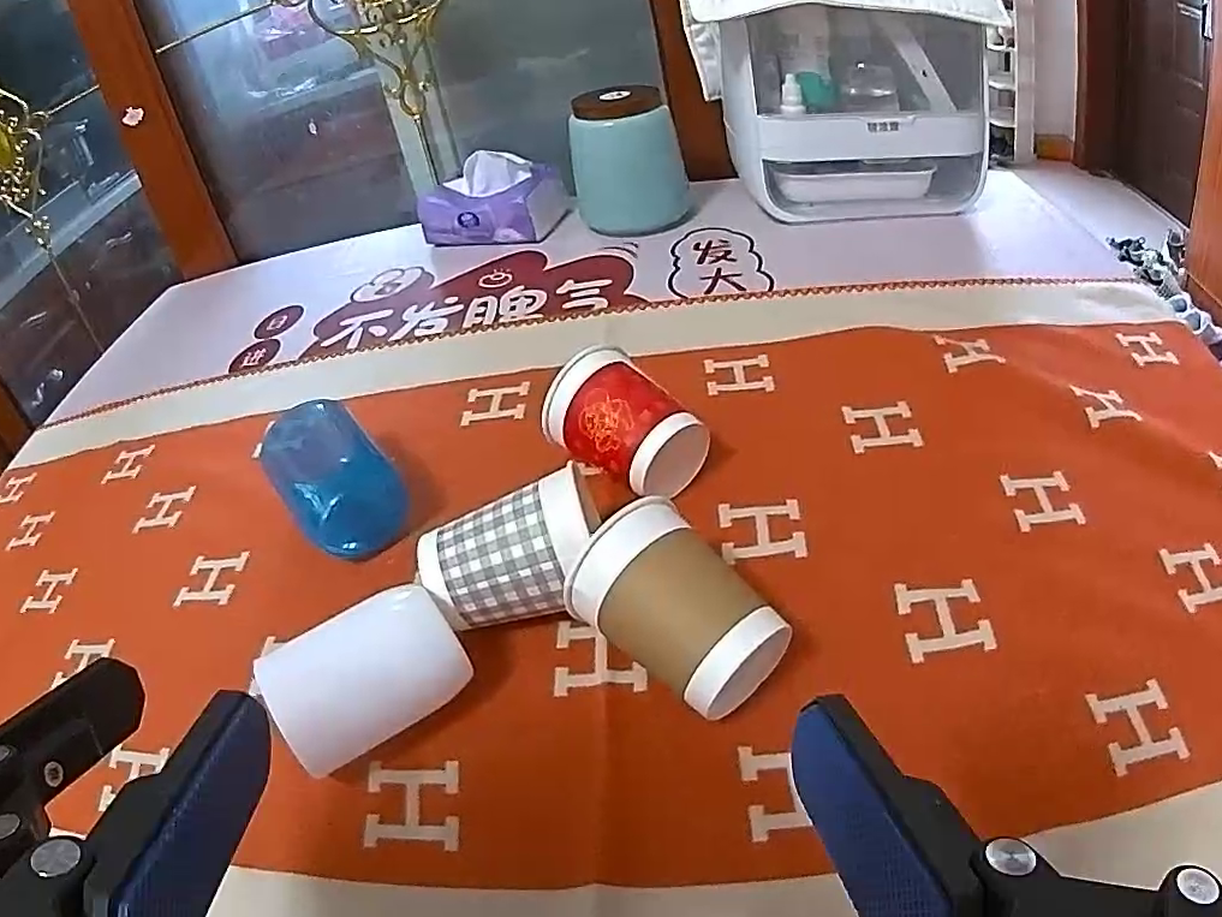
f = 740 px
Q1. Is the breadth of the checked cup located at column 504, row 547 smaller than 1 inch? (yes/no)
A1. no

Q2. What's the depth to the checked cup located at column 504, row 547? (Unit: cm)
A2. 34.7 centimeters from the camera.

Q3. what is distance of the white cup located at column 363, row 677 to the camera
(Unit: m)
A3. I'd say 0.324 meters.

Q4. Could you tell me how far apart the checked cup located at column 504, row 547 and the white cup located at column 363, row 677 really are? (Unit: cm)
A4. Roughly 8.9 centimeters.

